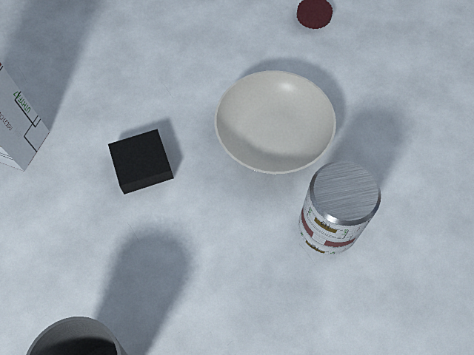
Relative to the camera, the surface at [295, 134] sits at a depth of 63.8 centimetres.
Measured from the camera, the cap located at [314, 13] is 71.9 centimetres away.
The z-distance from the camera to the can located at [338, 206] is 47.8 centimetres.
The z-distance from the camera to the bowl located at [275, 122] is 64.6 centimetres.
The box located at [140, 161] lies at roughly 59.8 centimetres from the camera.
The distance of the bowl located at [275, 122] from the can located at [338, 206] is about 20.4 centimetres.
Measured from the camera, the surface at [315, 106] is 63.9 centimetres away.
